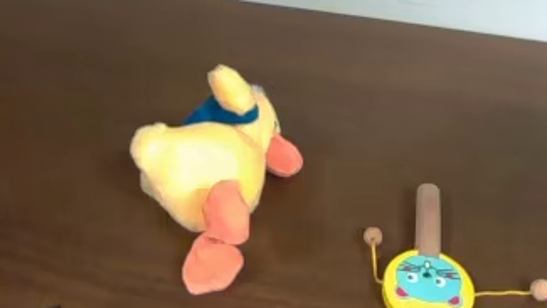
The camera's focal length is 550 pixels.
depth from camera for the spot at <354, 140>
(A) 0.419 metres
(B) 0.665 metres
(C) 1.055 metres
(A)

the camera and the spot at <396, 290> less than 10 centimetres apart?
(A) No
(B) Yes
(A)

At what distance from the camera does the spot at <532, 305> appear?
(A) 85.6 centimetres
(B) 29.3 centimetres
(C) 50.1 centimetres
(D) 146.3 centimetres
(B)

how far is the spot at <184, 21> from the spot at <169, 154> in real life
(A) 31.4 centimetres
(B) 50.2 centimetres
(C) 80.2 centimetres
(A)

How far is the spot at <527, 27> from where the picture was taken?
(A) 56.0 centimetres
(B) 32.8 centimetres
(A)

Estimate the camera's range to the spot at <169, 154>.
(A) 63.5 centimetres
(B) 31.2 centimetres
(B)

